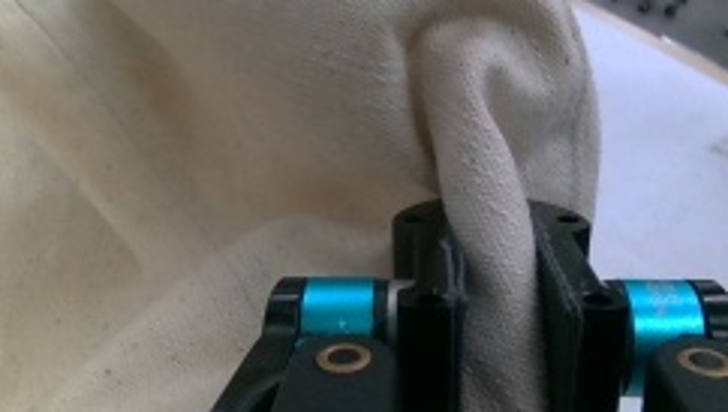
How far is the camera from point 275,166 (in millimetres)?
167

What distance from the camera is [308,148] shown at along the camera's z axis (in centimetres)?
15.7

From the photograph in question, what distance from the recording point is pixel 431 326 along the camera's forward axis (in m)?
0.084

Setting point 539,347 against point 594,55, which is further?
point 594,55

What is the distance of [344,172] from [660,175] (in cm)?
34.4

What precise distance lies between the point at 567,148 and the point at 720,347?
84 mm

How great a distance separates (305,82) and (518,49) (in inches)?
1.81

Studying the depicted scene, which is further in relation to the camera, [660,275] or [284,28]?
[660,275]

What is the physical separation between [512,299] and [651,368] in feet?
0.082

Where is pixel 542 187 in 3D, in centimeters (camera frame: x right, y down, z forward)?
(4.1, -0.4, 14.5)

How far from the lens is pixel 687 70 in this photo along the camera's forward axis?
0.615 metres

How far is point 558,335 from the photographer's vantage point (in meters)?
0.086

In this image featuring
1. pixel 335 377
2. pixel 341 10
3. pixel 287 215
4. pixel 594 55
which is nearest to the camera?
pixel 335 377

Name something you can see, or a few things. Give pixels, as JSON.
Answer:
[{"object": "cloth", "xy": [236, 136]}]

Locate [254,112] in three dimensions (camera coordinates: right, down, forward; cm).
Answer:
(-2.7, -2.3, 16.5)

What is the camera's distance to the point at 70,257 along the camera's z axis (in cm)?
17.9

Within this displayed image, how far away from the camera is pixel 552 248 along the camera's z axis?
3.90 inches

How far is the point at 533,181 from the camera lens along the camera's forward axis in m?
0.143
